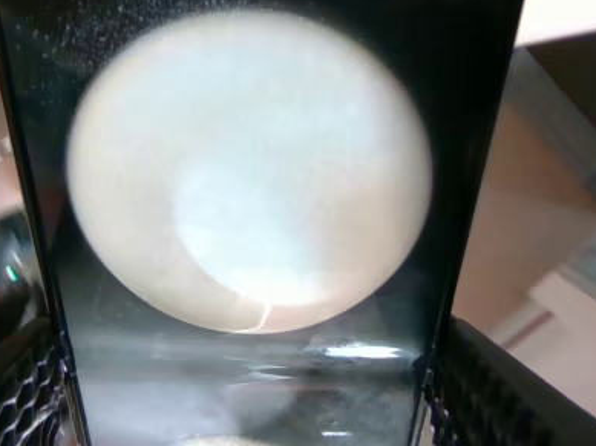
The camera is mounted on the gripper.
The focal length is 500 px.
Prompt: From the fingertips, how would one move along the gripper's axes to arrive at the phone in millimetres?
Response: right 1 mm; up 36 mm; back 3 mm

